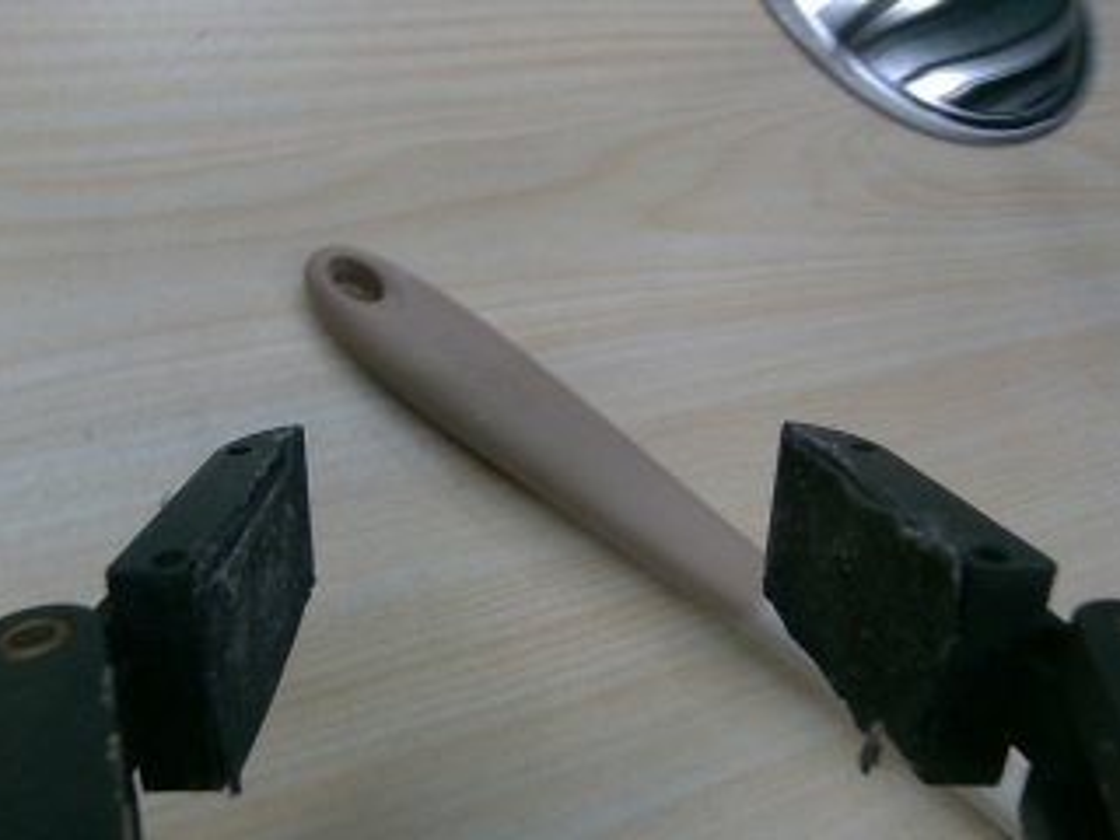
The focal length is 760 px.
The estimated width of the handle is 0.02 meters.
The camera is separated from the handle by 0.17 meters.
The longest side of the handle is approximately 0.12 meters.
